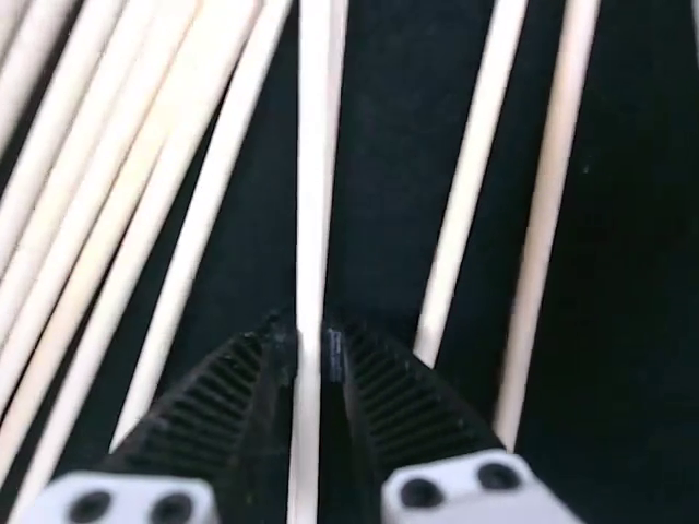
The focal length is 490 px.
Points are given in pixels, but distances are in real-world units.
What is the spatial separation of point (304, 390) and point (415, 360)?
3.5cm

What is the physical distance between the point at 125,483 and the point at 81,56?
0.089 metres

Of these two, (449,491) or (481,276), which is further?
(481,276)

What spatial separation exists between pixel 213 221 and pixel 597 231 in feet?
0.317

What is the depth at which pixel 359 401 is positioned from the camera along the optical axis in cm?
10.0

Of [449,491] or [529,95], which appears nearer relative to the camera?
[449,491]

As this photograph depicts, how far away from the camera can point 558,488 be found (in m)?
0.150

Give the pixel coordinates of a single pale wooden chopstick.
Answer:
(315, 164)

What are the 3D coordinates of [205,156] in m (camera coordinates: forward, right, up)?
(0.118, -0.037, 0.025)

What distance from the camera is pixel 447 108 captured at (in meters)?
0.116

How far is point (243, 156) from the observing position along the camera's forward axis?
11.9cm

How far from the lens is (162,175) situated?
0.117 metres

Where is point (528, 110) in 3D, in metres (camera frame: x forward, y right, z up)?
(0.116, 0.039, 0.036)

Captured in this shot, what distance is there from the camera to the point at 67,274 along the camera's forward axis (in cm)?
12.4

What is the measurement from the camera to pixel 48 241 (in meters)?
0.121

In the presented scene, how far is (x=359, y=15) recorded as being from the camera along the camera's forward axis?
10.9 cm

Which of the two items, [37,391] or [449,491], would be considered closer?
[449,491]

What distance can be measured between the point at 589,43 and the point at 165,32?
0.306ft
